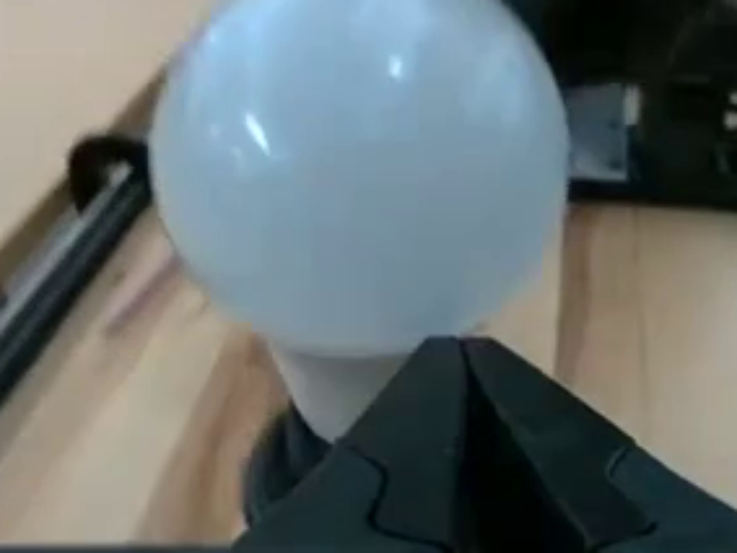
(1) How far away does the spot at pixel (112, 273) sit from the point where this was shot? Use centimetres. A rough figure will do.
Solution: Depth: 54cm.
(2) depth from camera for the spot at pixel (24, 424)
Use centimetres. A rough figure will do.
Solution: 45cm from the camera.
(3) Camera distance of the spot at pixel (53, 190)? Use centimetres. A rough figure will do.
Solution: Roughly 61cm from the viewpoint.
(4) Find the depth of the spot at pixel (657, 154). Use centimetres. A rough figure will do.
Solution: It's roughly 55cm from the lens.
